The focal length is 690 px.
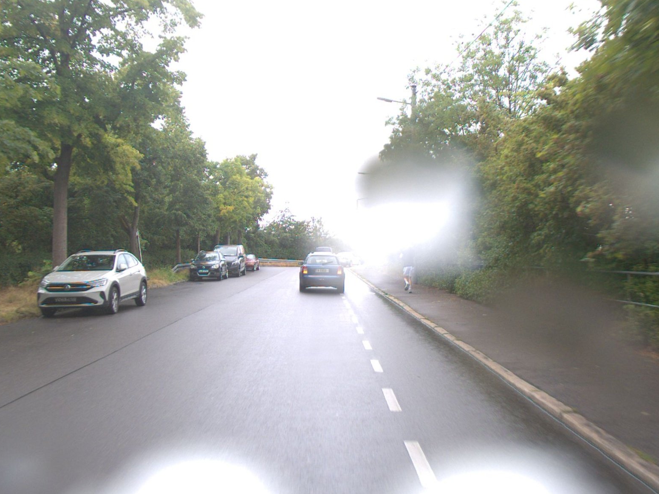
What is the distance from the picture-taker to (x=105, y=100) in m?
20.1

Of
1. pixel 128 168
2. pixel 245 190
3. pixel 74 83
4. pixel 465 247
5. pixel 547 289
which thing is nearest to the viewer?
pixel 547 289

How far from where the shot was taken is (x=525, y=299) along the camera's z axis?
611 inches

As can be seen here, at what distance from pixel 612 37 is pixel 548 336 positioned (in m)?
8.29

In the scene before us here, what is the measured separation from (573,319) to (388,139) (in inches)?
945

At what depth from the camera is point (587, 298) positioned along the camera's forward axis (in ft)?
39.5

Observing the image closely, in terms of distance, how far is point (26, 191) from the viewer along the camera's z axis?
81.1 feet

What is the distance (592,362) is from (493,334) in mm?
3345

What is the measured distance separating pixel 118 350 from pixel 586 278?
8.07 metres

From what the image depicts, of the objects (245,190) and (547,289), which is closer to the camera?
(547,289)

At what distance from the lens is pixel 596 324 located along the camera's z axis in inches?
450

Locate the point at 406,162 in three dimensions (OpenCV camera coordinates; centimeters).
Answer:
(337, -348, 2979)

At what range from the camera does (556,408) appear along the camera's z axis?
21.5ft

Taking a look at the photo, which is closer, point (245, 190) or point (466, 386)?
point (466, 386)

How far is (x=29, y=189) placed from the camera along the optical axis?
87.9 feet

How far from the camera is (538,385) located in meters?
7.67

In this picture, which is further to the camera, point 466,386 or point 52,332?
point 52,332

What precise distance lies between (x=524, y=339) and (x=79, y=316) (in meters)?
10.6

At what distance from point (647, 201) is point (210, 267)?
31.4 meters

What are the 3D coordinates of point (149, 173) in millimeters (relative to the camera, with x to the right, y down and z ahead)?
(-7591, -2970, 29041)

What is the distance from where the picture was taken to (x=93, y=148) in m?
23.0

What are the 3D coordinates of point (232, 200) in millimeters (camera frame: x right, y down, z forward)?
(-7222, -3282, 50952)

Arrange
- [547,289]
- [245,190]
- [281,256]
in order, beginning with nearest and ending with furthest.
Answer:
1. [547,289]
2. [245,190]
3. [281,256]
